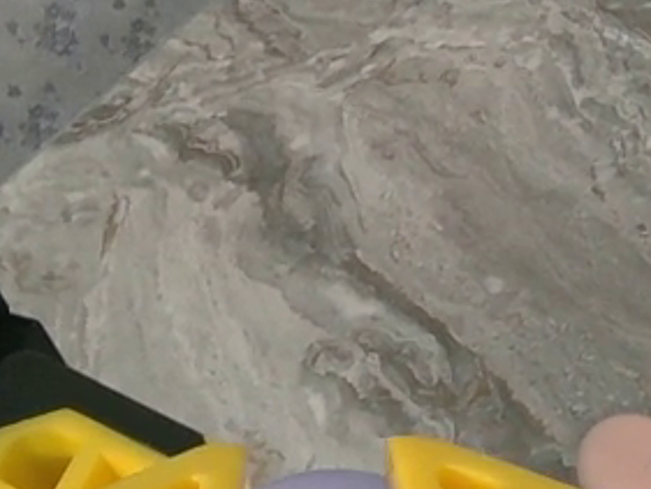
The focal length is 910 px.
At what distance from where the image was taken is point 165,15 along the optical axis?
0.794 metres

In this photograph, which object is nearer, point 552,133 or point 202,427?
point 202,427

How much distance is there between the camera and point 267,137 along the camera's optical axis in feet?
2.036

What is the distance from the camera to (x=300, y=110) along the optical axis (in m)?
0.627

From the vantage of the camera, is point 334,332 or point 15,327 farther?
point 334,332

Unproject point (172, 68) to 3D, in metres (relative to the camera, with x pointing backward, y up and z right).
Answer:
(-0.697, 0.138, -0.120)

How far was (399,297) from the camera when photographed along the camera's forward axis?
51.6cm

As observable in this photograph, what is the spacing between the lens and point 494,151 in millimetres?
556

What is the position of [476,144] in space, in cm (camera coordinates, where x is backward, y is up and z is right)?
(-56.4, 6.3, 9.4)

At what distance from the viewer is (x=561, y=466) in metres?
0.436

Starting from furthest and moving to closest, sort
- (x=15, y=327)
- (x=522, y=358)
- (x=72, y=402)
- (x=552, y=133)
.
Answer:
(x=552, y=133), (x=522, y=358), (x=15, y=327), (x=72, y=402)

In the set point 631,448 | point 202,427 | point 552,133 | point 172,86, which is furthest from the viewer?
point 172,86

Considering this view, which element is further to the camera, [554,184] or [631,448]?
[554,184]

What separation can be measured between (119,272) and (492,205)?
0.789 ft

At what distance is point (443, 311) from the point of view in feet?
1.645

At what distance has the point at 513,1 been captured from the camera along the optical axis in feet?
2.065

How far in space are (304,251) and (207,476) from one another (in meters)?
0.469

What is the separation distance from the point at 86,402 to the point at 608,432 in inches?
12.63

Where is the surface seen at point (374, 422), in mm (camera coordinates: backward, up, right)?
(-477, -90, 25)

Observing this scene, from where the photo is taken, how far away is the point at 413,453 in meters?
0.089

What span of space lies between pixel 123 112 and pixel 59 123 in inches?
4.40

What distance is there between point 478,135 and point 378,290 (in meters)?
0.123

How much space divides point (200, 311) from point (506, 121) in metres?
0.223
